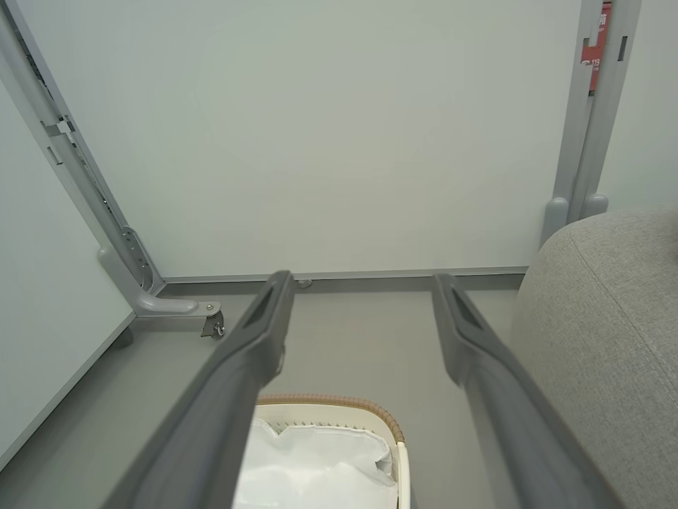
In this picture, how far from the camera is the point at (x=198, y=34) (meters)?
about 0.644 meters
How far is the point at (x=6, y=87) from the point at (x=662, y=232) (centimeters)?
about 102.5 centimeters
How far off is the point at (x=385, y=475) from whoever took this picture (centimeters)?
about 45.4 centimeters
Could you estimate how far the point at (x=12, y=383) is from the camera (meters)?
about 0.592 meters
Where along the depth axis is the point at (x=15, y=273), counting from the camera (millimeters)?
about 626 millimeters
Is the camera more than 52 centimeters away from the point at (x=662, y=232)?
no
